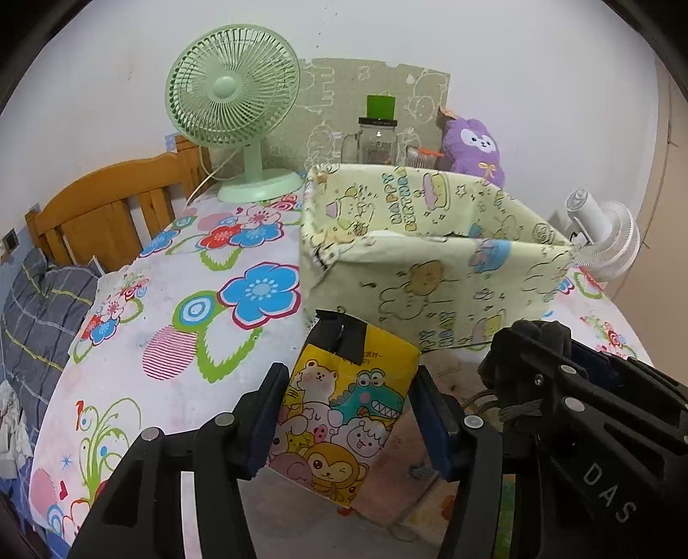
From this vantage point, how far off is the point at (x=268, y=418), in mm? About 84 millimetres
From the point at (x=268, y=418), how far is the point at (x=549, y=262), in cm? About 18.5 centimetres
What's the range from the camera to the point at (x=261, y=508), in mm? About 107 millimetres
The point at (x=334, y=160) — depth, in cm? About 55.2 centimetres
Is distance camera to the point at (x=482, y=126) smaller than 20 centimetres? No
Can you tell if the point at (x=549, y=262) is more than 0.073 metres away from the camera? Yes
